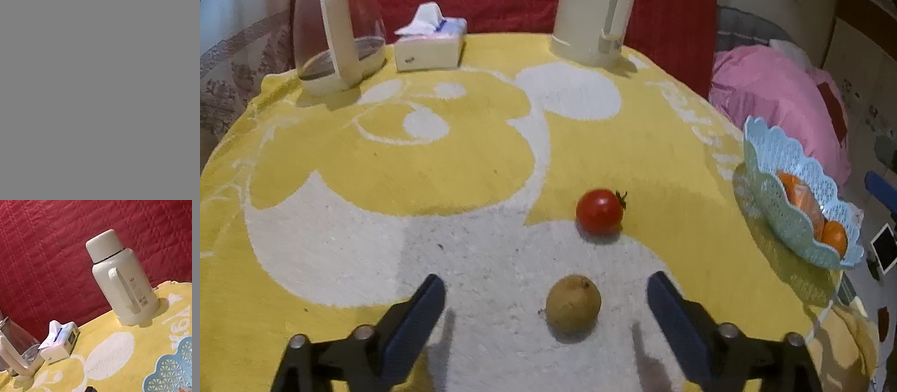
[request] How far does the camera sit from the surface at x=45, y=227? (Unit: millimetres)
[reply] 1124
[request] Camera-to-surface at x=132, y=293 range? (Unit: millimetres)
[reply] 488
[request] How much more distant than the surface at x=92, y=341 is the surface at x=56, y=298? (Unit: millimetres)
[reply] 577
[request] What is the distance between the camera and the surface at x=64, y=301? (Unit: millimetres)
[reply] 1126
[request] Depth check: which is nearer the camera, the surface at x=29, y=307 or the surface at x=0, y=377?
[reply] surface at x=0, y=377
[request] What is the true 3D distance from the surface at x=45, y=227 to the surface at x=56, y=298? (Unit: millimetres)
[reply] 433
[request] Distance of the surface at x=92, y=341 relative to the surface at x=64, y=301? (Unit: millimetres)
[reply] 598
